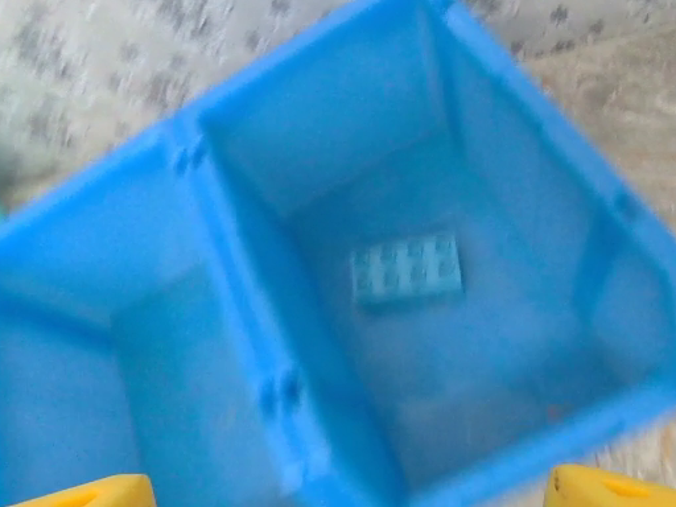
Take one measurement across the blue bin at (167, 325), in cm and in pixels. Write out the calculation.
Actual size ≈ 29.8 cm
Edges: (66, 486), (597, 154)
Size in the image = √((597 − 66)² + (486 − 154)²) = 626 px
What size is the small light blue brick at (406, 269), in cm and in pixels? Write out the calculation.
Actual size ≈ 6.2 cm
Edges: (352, 277), (458, 262)
Size in the image = √((458 − 352)² + (277 − 262)²) = 107 px
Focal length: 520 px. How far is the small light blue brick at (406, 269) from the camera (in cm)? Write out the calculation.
Depth = focal length × actual size / size in the image = 520 × 6.2 / 107 = 30.1 cm
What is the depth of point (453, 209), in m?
0.327
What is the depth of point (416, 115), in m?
0.330
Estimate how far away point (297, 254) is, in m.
0.347
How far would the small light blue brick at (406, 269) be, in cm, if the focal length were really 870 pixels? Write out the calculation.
Depth = focal length × actual size / size in the image = 870 × 6.2 / 107 = 50.4 cm
